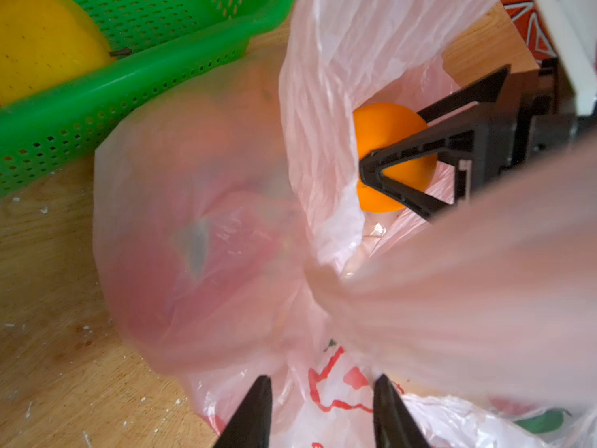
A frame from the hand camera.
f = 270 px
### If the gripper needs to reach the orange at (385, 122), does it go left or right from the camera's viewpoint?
right

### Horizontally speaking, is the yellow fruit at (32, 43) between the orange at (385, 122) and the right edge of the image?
no

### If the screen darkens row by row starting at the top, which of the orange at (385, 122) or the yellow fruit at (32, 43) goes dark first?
the yellow fruit

